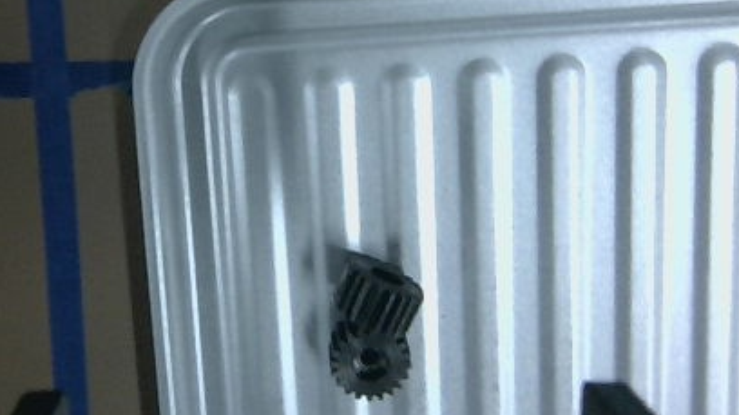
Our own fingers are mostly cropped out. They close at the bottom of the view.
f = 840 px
From the camera's perspective on the wrist, up or down to point at the ribbed metal tray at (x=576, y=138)? Up
how far forward must the claw go to be level with the ribbed metal tray 64 mm
Lateral offset, tool tip to the ribbed metal tray? 71 mm to the right
